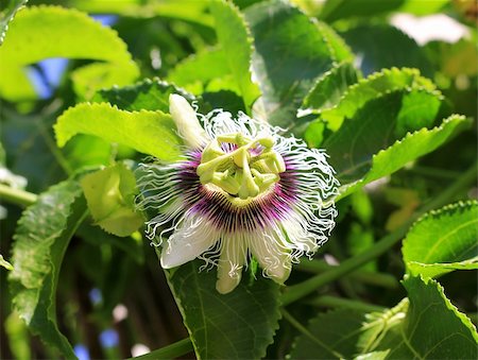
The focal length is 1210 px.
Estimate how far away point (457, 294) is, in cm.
52.7
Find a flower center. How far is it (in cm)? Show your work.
Position in the image: (240, 165)
Endpoints: (201, 164), (285, 166)
Apparent size = √((285 - 201)² + (166 - 164)²) = 84 px
Physical size ≈ 2.7 cm
Distance from the camera = focal length · physical size / apparent size = 1210 · 2.7 / 84 = 38.9 cm
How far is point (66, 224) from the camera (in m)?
0.415
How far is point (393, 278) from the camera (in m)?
0.496
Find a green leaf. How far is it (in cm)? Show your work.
Position in the image: (407, 151)
Endpoints: (340, 189), (465, 118)
Apparent size = √((465 - 340)² + (189 - 118)²) = 144 px
Physical size ≈ 4.9 cm
Distance from the camera = focal length · physical size / apparent size = 1210 · 4.9 / 144 = 41.2 cm
